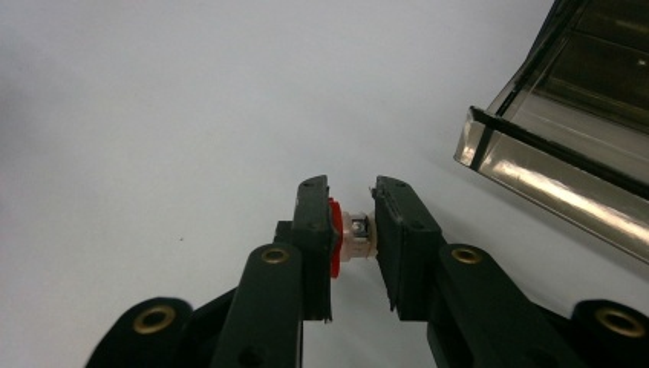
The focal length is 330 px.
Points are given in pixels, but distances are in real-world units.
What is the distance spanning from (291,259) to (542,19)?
183mm

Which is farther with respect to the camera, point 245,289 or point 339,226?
point 339,226

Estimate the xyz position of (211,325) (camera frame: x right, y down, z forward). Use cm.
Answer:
(-2.1, 2.7, 6.3)

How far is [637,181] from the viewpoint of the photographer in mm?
68

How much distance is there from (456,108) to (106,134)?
0.189 m

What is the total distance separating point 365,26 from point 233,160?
0.106 m

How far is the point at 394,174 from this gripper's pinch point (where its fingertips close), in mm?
42

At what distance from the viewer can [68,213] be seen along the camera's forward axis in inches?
6.63

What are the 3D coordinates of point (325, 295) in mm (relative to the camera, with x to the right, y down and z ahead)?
(0, 26, 77)

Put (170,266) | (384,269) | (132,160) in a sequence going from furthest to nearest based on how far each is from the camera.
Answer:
1. (132,160)
2. (170,266)
3. (384,269)

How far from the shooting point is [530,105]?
148mm

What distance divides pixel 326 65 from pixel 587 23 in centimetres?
11.2

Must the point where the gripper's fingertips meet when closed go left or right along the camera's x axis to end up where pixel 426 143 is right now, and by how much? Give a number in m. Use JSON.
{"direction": "right", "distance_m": 0.037}

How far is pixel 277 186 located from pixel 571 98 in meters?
0.134

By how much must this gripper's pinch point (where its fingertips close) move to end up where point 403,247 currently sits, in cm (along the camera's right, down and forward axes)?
(0.9, 0.8, -3.7)

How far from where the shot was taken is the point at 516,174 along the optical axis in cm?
9.3

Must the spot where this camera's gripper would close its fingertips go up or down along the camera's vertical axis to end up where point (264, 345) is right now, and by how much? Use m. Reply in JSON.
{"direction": "down", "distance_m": 0.017}

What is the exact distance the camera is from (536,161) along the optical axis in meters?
0.083

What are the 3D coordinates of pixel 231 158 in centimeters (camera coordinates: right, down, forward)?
(-4.6, -1.2, 16.5)

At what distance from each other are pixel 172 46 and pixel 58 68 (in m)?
0.084

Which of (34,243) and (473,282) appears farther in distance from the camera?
(34,243)

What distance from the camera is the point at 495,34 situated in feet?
0.555

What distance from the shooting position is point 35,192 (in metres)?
0.179

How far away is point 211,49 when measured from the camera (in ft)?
0.668

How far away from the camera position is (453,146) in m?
0.147

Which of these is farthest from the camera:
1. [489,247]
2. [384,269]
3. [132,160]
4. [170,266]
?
[132,160]

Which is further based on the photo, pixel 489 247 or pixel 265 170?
pixel 265 170
